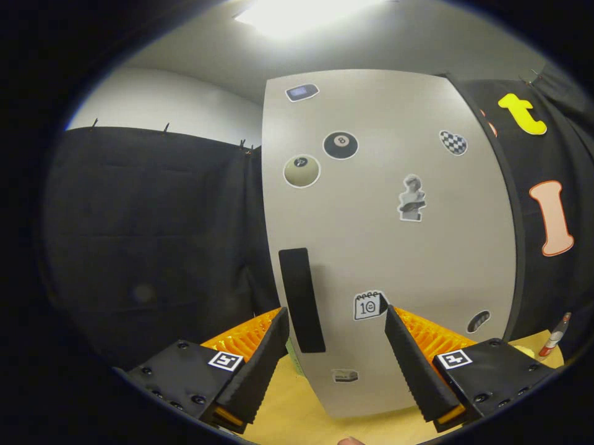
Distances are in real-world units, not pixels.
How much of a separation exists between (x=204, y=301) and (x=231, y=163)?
994 millimetres

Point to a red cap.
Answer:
[567,316]

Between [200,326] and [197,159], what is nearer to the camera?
[200,326]

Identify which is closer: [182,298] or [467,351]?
[467,351]

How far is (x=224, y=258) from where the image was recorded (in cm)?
106.5

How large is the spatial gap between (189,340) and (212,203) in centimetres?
89.1

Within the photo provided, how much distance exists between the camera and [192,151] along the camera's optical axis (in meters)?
1.132

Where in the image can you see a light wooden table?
(298,414)

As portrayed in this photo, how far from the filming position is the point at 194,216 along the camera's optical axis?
1051mm

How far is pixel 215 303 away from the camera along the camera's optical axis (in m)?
0.938

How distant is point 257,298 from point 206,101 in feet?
6.880

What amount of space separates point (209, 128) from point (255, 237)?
4.168 ft

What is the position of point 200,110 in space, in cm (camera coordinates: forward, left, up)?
(149.3, 100.7, 121.4)

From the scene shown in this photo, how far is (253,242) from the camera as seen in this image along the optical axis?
1.129 meters

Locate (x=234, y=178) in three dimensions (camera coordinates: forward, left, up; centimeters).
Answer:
(127.5, 42.0, 33.1)

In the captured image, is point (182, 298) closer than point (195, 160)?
Yes

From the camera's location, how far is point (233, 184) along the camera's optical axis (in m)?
1.254

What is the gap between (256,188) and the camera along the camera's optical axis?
4.029 ft

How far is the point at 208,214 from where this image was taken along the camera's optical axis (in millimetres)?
1102

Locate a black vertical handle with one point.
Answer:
(301, 299)
